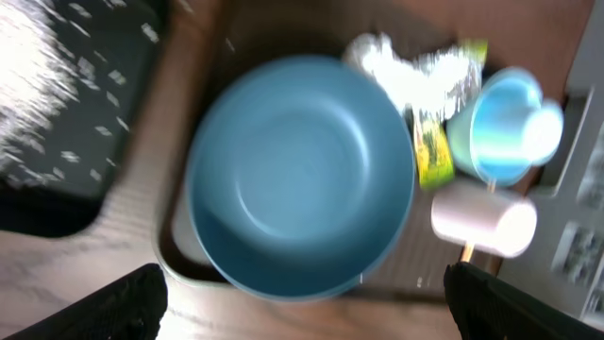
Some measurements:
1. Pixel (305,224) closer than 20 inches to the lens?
Yes.
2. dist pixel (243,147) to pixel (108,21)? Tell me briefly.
Just about 5.4 inches.
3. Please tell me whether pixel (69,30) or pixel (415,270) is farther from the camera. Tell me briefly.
The farther one is pixel (415,270).
